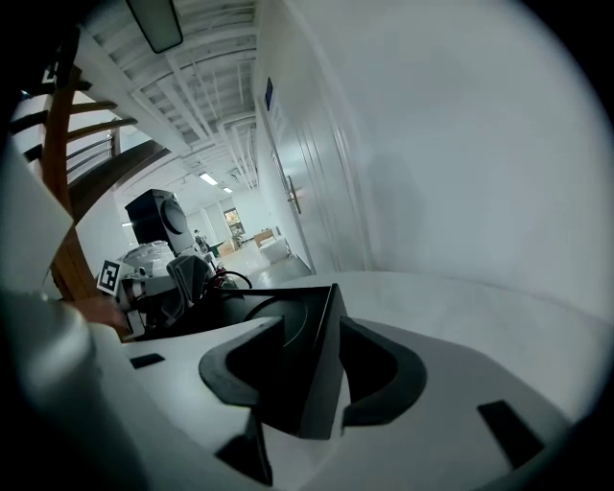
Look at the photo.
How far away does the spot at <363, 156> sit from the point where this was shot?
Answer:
I'd estimate 353 mm.
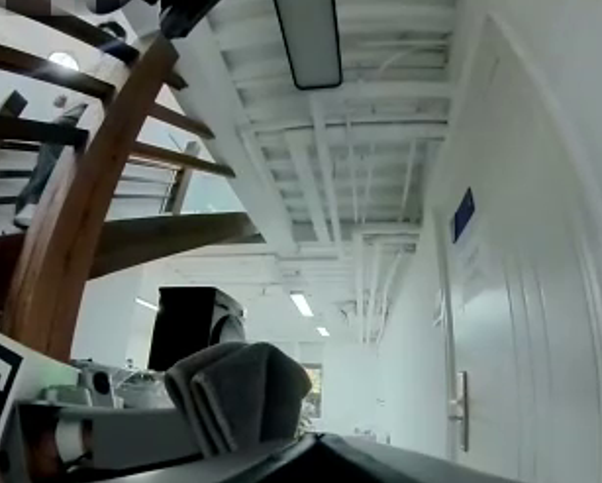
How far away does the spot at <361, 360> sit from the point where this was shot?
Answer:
I'd estimate 4508 mm.
